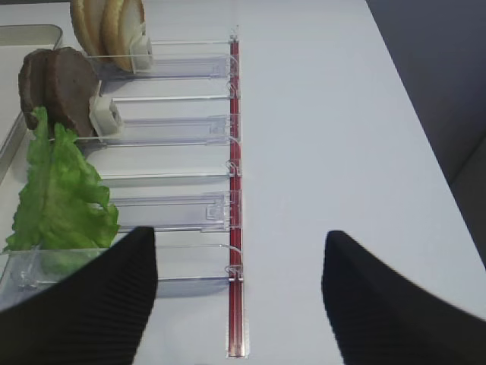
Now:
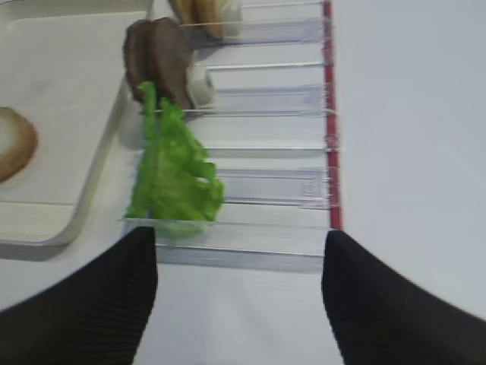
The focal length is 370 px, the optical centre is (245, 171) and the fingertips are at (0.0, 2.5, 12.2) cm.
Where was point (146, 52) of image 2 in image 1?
[45, 80]
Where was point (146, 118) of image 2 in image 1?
[34, 141]
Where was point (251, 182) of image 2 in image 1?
[154, 210]
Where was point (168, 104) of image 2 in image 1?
[62, 130]
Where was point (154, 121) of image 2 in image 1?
[43, 145]
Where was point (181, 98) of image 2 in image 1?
[80, 126]
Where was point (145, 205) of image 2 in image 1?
[33, 238]
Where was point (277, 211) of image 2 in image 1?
[179, 236]
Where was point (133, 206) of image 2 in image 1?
[14, 237]
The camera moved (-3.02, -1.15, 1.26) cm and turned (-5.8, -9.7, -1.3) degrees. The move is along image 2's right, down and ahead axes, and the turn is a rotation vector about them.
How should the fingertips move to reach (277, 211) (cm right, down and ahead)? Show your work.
Match in image 1: (179, 236)
Lens distortion: small
Corrected for the turn = (179, 236) rotated by (5.8, 9.7, 1.3) degrees = (242, 196)
Disparity in x = 242 - 277 = -35 px
Pixels from centre = 242 - 245 = -3 px
Depth = (focal length * move right - pixels from centre * move ahead) / disparity = (370 * (-3.02) - (-3) * 1.26) / (-35) = (-1117.4 - (-3.78)) / (-35) = -1113.62 / (-35) = 31.8 cm
Right of the camera = (x - centre x) * depth / focal length = (277 - 245) * 31.8 / 370 = 2.8 cm
Down from the camera = (y - centre y) * depth / focal length = (211 - 171) * 31.8 / 370 = 3.4 cm
From the fingertips = (right, down, depth) - fingertips = (2.8, 3.4, 31.8) - (0.0, 2.5, 12.2) = (2.8, 0.9, 19.6) cm
Between the fingers? no
